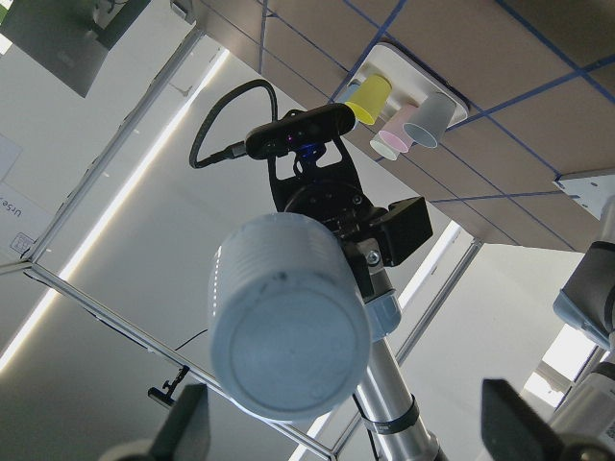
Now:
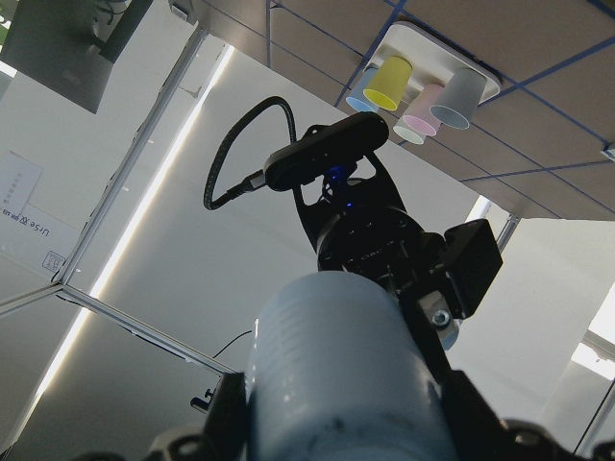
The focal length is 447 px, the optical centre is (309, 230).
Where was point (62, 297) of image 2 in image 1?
[30, 275]
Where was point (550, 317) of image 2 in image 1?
[507, 344]
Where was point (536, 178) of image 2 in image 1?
[498, 203]
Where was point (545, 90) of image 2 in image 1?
[507, 120]
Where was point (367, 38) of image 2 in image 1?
[353, 56]
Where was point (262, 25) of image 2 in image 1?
[257, 32]
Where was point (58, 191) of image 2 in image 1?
[36, 172]
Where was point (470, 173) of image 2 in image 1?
[439, 194]
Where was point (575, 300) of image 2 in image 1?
[532, 330]
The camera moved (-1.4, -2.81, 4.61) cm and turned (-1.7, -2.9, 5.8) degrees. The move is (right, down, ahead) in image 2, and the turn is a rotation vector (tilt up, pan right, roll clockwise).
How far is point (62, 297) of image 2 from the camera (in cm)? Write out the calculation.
Match in image 1: (30, 275)
Lens distortion: small
Corrected for the turn = (30, 275) rotated by (1.7, 2.9, -5.8) degrees = (66, 286)
Shift in y = 286 − 297 = -11 px
Pixels from centre = 286 − 230 = 56 px
Depth = (focal length × move down − pixels from centre × move ahead) / shift = (447 × (-2.81) − 56 × 4.61) / (-11) = (-1256.07 − 258.16) / (-11) = -1514.23 / (-11) = 137.7 cm
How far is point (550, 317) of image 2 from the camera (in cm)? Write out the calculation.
Match in image 1: (507, 344)
Lens distortion: small
Corrected for the turn = (507, 344) rotated by (1.7, 2.9, -5.8) degrees = (543, 311)
Shift in x = 543 − 550 = -7 px, too small to triangulate
Depth ≈ 268.2 cm
